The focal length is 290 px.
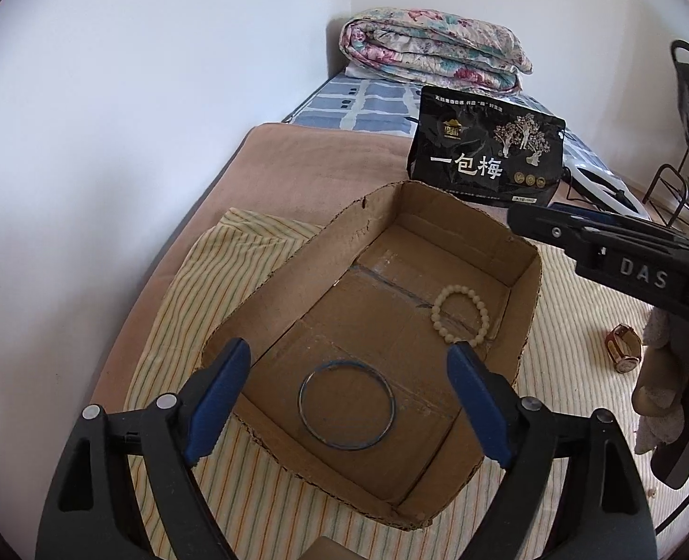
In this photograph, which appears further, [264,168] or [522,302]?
[264,168]

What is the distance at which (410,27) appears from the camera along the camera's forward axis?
2.273 feet

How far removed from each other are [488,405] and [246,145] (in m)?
0.502

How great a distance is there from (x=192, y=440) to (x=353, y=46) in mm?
1122

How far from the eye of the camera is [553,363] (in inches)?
8.63

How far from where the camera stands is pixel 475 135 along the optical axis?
1.060 feet

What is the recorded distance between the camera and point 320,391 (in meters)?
0.206

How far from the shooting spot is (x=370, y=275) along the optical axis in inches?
10.79

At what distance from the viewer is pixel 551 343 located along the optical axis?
232 millimetres

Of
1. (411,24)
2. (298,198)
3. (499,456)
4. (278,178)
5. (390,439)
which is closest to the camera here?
(499,456)

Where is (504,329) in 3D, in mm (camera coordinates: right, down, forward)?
(139, 44, 224)

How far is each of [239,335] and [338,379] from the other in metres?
0.081

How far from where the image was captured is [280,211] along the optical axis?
34.3cm

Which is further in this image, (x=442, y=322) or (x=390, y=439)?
(x=442, y=322)

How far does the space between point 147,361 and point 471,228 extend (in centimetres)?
33.6

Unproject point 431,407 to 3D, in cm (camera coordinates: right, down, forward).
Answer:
(6.6, 9.7, 19.9)

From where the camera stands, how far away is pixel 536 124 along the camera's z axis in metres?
0.296

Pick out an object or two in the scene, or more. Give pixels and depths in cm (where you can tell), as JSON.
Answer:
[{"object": "watch", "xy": [622, 347]}, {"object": "striped cloth", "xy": [193, 298], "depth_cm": 25.4}, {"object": "cream bead bracelet", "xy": [484, 319]}, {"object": "black snack bag", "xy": [480, 152], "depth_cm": 33.4}, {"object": "cardboard box", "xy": [297, 269], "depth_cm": 21.6}, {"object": "thin blue bangle", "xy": [347, 447]}]
